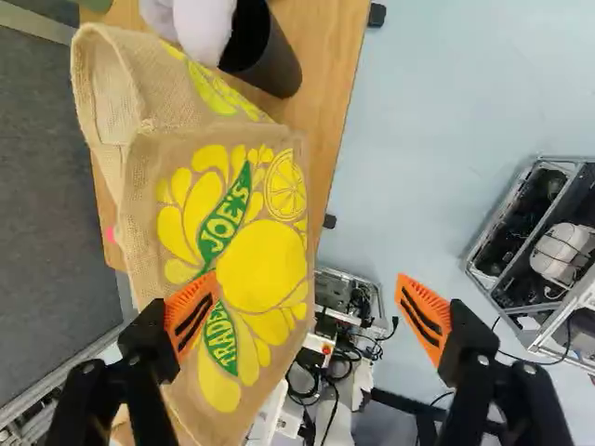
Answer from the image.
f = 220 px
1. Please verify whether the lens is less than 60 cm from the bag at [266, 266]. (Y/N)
Y
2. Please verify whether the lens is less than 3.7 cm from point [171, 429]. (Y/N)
N
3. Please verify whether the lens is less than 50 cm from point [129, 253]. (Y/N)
Y
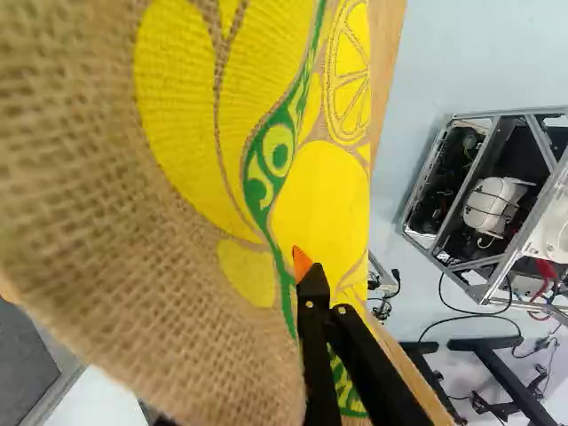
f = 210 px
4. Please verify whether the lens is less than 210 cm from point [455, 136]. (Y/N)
Y
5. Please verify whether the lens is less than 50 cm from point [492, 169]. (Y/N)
N
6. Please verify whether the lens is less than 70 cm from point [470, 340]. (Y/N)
N
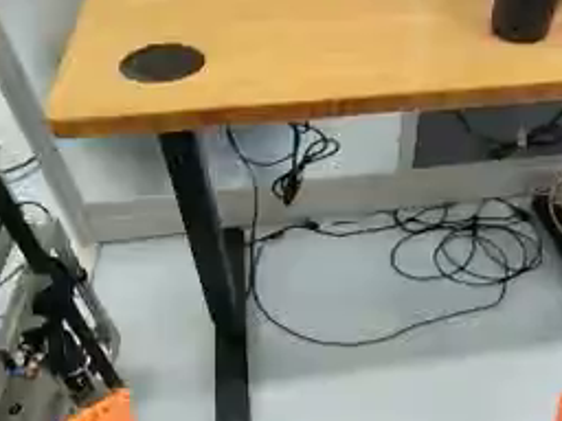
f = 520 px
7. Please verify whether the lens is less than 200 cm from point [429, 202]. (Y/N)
Y
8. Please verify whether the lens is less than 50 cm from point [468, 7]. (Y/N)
N
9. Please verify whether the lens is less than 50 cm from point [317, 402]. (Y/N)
N
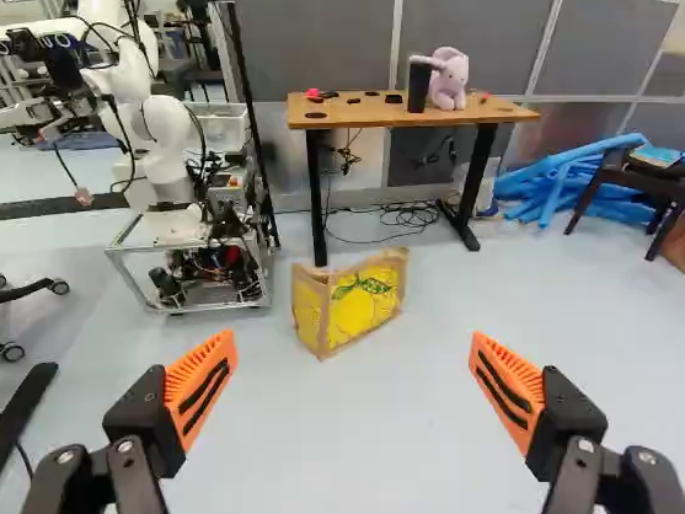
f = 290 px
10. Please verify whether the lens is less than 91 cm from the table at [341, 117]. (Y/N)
N
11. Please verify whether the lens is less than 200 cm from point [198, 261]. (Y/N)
Y
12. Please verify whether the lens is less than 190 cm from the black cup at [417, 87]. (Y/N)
Y
